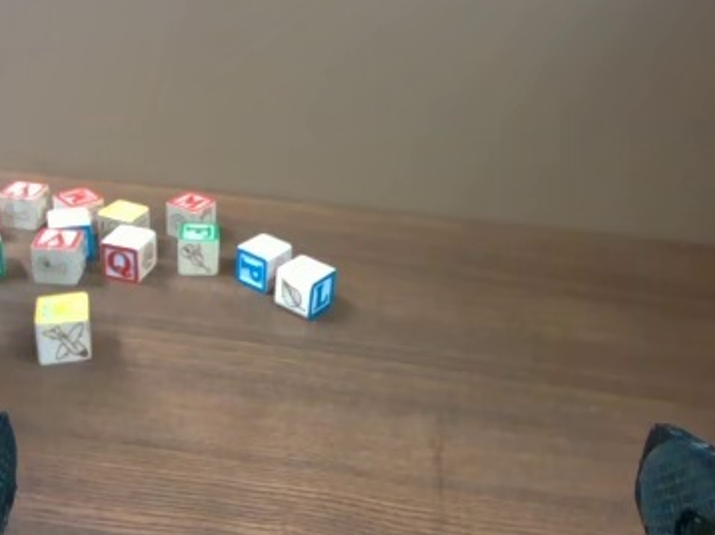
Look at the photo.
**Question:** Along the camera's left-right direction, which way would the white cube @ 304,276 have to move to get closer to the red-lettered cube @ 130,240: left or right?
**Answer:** left

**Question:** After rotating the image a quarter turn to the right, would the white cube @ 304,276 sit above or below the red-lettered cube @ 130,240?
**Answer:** below

